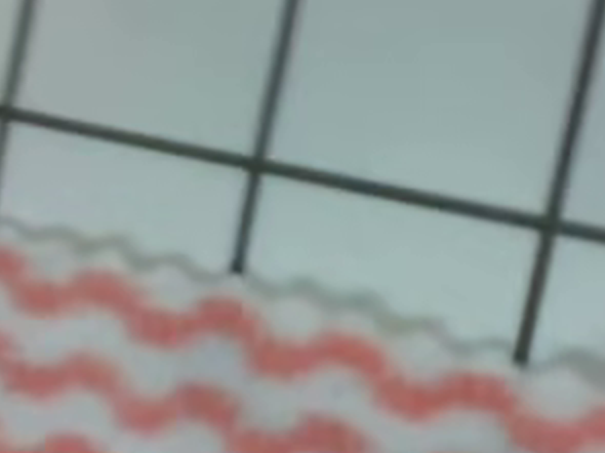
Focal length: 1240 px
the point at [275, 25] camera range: 20.4 centimeters
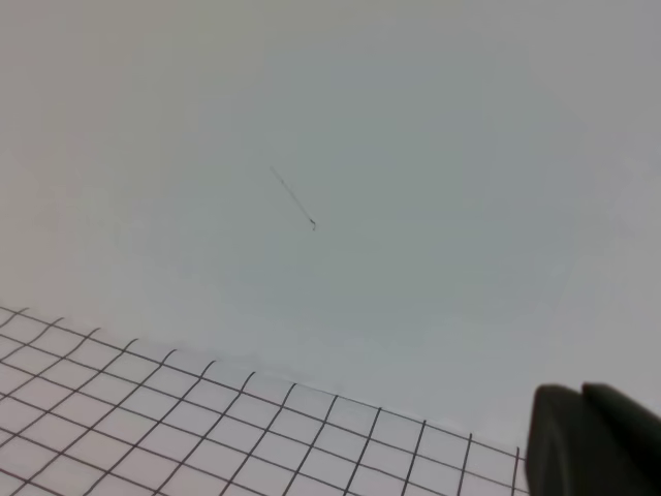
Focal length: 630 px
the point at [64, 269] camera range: 59.6 centimeters
